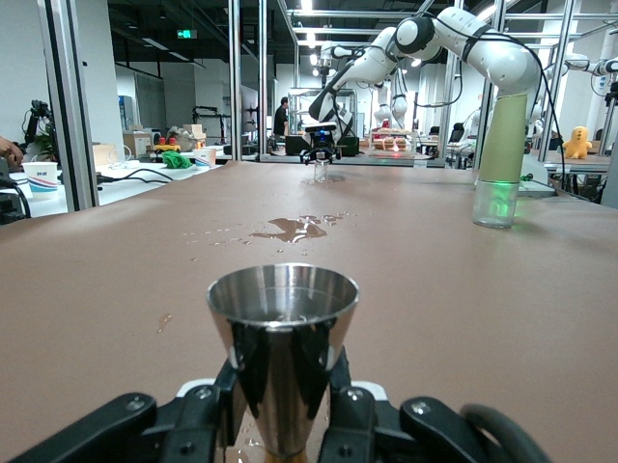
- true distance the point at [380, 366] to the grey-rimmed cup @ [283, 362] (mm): 188
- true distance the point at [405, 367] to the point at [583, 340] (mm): 170
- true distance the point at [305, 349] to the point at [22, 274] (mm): 457
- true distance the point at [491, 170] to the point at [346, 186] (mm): 520
